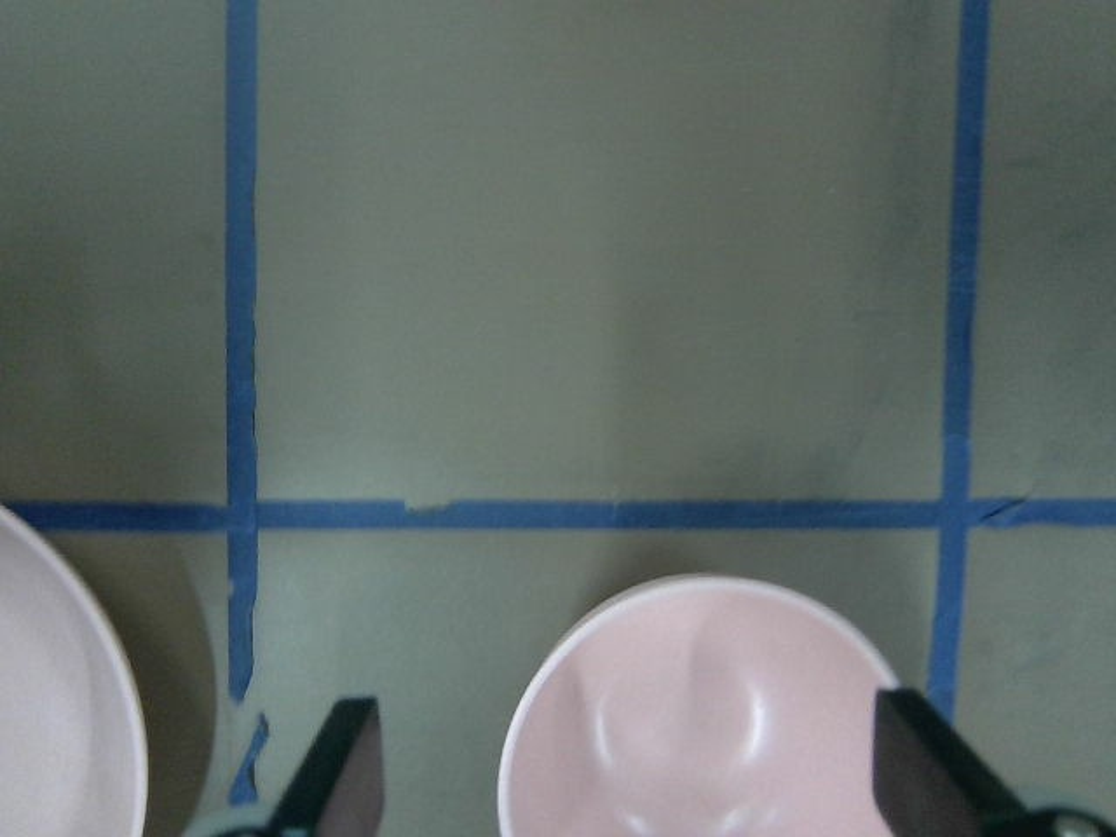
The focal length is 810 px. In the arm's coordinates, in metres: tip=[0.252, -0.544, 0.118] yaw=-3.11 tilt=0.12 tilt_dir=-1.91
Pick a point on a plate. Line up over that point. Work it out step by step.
Plate: pixel (703, 705)
Going straight down, the gripper lands at: (593, 618)
Gap right in the picture ≈ 0.040 m
Gap up in the picture ≈ -0.040 m
Picture right, in the arm's axes = (cos(yaw), sin(yaw)) = (cos(-3.11), sin(-3.11)) = (-1.000, -0.032)
Picture up, in the arm's axes = (-sin(yaw), cos(yaw)) = (0.032, -1.000)
Move = gap right · picture right + gap up · picture up = 0.040 · (-1.000, -0.032) + (-0.040) · (0.032, -1.000) = (-0.041, 0.039) m
Goal = tip + move = (0.252, -0.544) + (-0.041, 0.039) = (0.211, -0.505) m
Length of the move = √((-0.041)² + 0.039²) = 0.057 m
Lined up to begin with (within 0.02 m)? 0.057 ≥ 0.02, so no
